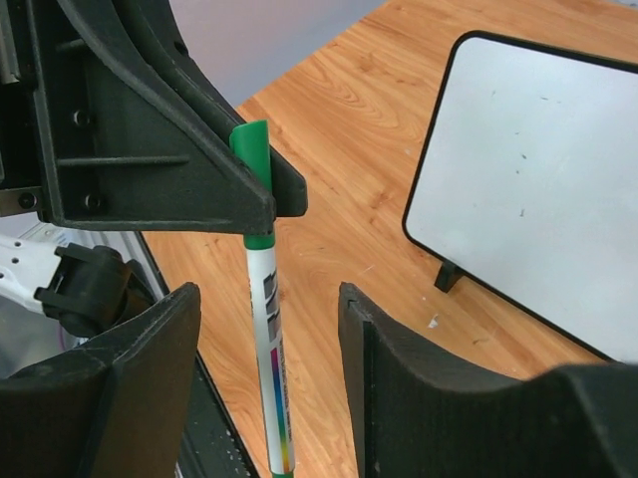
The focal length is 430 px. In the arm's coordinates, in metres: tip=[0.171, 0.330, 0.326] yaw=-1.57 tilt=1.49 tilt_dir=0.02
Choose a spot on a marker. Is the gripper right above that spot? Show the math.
Marker: pixel (250, 134)
Where the gripper would land: (269, 292)
Offset right in the picture ≈ 0.008 m (measured in the arm's xy plane; from this camera angle, the point appears left of the landing spot)
Offset up in the picture ≈ 0.033 m
Picture right, in the arm's axes = (cos(yaw), sin(yaw)) = (cos(-1.57), sin(-1.57)) = (0.001, -1.000)
Picture up, in the arm's axes = (-sin(yaw), cos(yaw)) = (1.000, 0.001)
Move = offset right * picture right + offset up * picture up = 0.008 * (0.001, -1.000) + 0.033 * (1.000, 0.001) = (0.033, -0.008) m
Target = tip + move = (0.171, 0.330) + (0.033, -0.008) = (0.204, 0.322) m
Distance to move = sqrt(0.033^2 + (-0.008)^2) = 0.034 m
Lined up (within 0.02 m)? 0.034 >= 0.02, so no
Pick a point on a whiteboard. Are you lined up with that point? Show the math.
Whiteboard: pixel (561, 199)
Where the gripper would land: (269, 292)
Offset right in the picture ≈ 0.174 m
Offset up in the picture ≈ 0.146 m
Picture right, in the arm's axes = (cos(yaw), sin(yaw)) = (cos(-1.57), sin(-1.57)) = (0.001, -1.000)
Picture up, in the arm's axes = (-sin(yaw), cos(yaw)) = (1.000, 0.001)
Move = offset right * picture right + offset up * picture up = 0.174 * (0.001, -1.000) + 0.146 * (1.000, 0.001) = (0.146, -0.174) m
Target = tip + move = (0.171, 0.330) + (0.146, -0.174) = (0.317, 0.156) m
Distance to move = sqrt(0.146^2 + (-0.174)^2) = 0.227 m
Lined up (within 0.02 m)? 0.227 >= 0.02, so no
